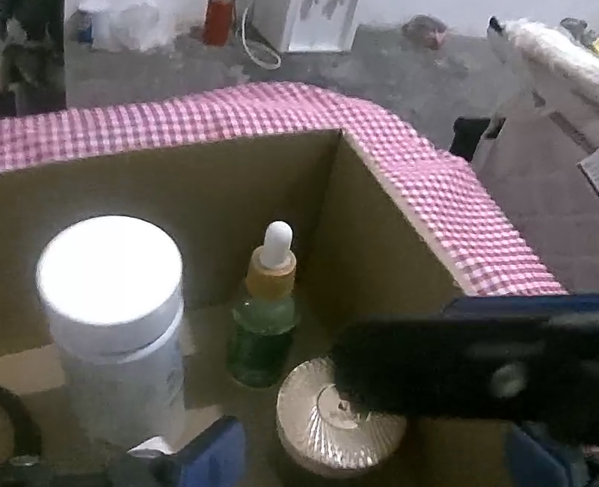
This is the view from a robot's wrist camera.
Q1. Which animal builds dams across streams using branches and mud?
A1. The beaver

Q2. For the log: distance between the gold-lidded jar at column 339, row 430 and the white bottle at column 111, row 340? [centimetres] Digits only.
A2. 10.3

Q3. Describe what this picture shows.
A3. A robot gripper reaches into an open cardboard box holding a white container, a green dropper bottle and a round item with a ridged, shiny top.

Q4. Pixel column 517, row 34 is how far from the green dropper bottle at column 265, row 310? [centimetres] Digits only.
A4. 57.7

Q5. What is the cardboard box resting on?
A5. A pink and white checked cloth

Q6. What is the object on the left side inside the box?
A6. It is a white plastic container with a round white lid.

